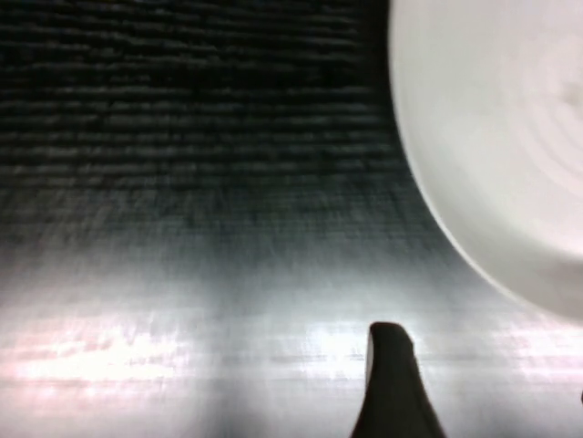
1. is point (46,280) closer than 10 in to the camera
yes
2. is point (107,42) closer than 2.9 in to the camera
no
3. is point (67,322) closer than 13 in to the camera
yes
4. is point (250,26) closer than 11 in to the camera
yes
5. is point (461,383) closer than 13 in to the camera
yes
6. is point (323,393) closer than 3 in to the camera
no
